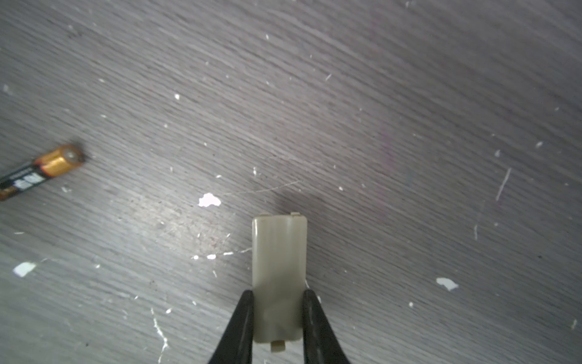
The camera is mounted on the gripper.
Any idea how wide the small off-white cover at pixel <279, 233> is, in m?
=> Probably around 0.023 meters.
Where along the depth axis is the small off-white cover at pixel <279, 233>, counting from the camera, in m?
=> 0.087 meters.
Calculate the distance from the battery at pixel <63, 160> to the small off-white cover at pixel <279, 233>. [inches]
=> ~4.1 inches
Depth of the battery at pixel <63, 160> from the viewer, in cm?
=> Maybe 9.3 centimeters.
